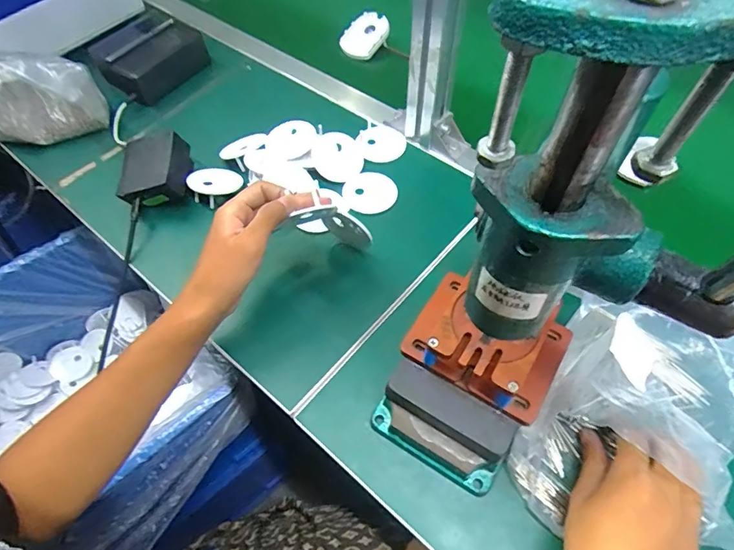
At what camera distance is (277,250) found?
1.628 ft

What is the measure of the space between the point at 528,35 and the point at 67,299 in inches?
33.55

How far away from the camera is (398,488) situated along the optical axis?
1.211ft

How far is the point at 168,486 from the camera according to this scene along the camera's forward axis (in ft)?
1.914

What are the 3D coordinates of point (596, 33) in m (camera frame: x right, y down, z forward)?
(0.059, -0.062, 0.117)

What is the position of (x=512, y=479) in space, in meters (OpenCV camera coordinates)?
(0.118, 0.166, 0.369)

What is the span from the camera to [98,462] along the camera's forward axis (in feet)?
1.269

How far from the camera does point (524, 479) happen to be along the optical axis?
0.368m

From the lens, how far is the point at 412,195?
532 mm

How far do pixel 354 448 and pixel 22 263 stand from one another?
0.610 m

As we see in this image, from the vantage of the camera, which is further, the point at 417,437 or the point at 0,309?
the point at 0,309

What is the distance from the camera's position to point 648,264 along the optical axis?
0.657ft

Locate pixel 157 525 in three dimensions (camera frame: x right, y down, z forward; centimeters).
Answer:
(-26.8, 32.1, 58.3)

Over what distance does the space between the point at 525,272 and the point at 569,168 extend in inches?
2.03

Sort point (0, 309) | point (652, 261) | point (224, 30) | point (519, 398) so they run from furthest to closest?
point (224, 30) → point (0, 309) → point (519, 398) → point (652, 261)

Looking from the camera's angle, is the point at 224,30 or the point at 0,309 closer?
the point at 0,309

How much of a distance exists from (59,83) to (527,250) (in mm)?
573

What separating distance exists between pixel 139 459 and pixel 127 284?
394 mm

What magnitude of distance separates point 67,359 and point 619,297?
913mm

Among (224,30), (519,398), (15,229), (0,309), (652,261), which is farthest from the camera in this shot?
(15,229)

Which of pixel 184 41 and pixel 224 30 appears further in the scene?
pixel 224 30

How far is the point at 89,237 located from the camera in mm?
736

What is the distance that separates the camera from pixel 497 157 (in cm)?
16.9
